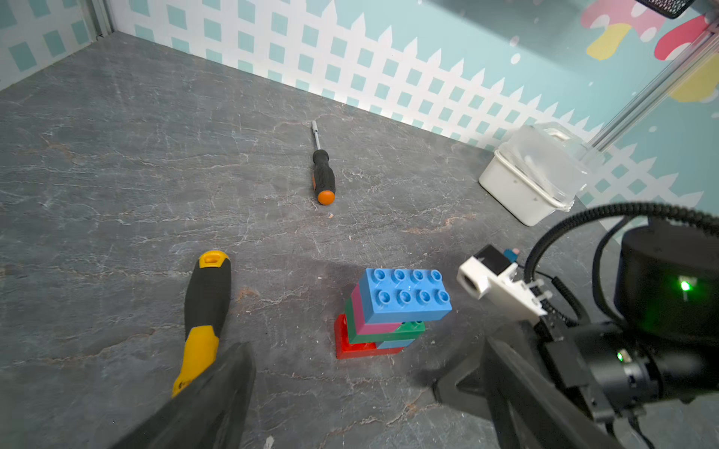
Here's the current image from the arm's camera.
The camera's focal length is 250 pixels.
how far left or right do the fingers have to go to be in line with the top blue brick @ x=403, y=295
Use millimetres. Reply in plain English. 29 mm right to line up with the top blue brick @ x=403, y=295.
Would a 200 mm advance of the TCP along its approach vector fall short of the screwdriver @ x=323, y=175? Yep
How far forward of the tool tip is the top blue brick @ x=403, y=295, along the tool axis (millimetres)? Reply in plain English. Estimated 76 mm.
What's the lateral misalignment of the screwdriver @ x=323, y=175 relative to the jaws (millimetres)? Reply in plain English. Something like 53 mm left.
